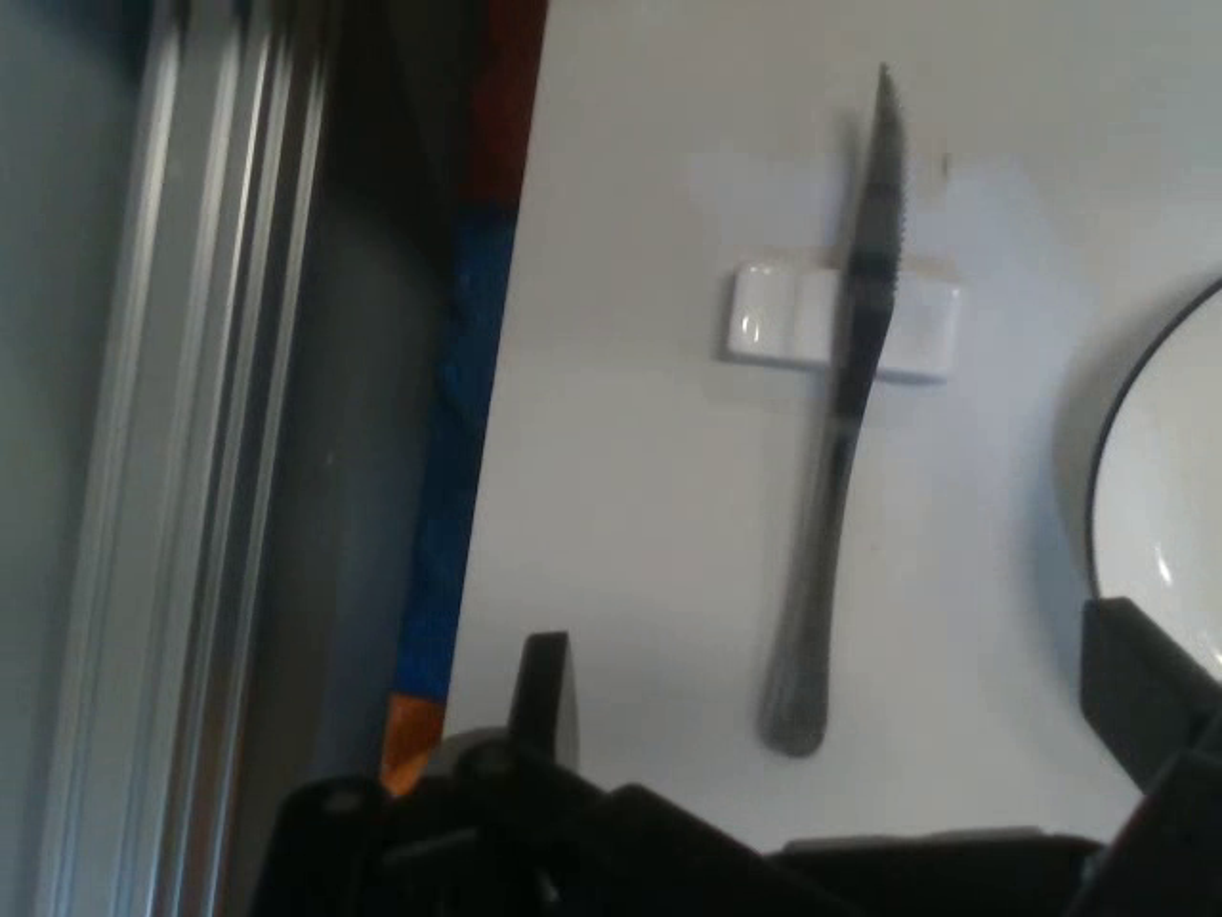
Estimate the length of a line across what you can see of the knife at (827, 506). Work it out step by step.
Real span ≈ 22.3 cm
Edges: (788, 753), (894, 87)
Apparent span = √((894 - 788)² + (753 - 87)²) = 674 px
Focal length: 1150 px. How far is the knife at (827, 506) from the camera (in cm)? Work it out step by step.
Depth = focal length · real span / apparent span = 1150 · 22.3 / 674 = 38.0 cm
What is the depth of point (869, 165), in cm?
38.3
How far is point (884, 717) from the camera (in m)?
0.388
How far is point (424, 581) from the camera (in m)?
0.675
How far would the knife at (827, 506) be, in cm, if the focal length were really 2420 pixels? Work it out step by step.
Depth = focal length · real span / apparent span = 2420 · 22.3 / 674 = 80.1 cm
